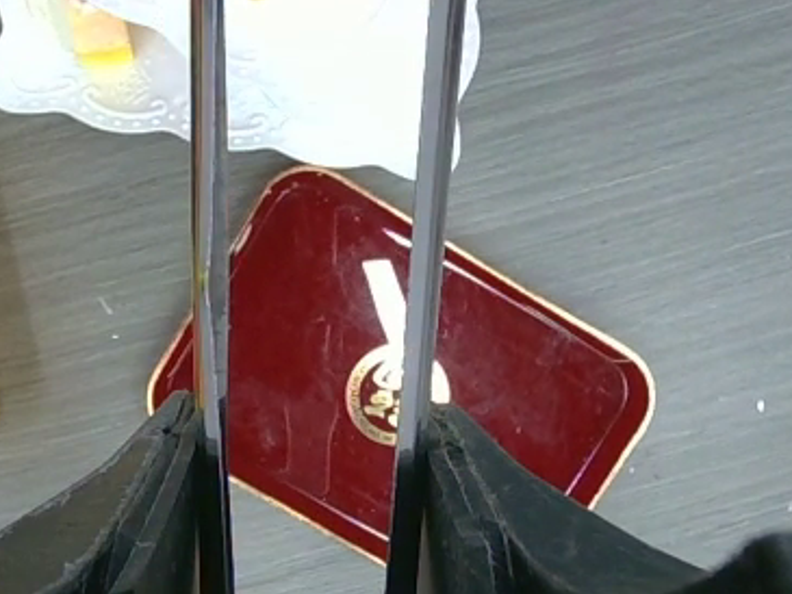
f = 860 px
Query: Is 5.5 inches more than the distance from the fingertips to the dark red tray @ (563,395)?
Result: No.
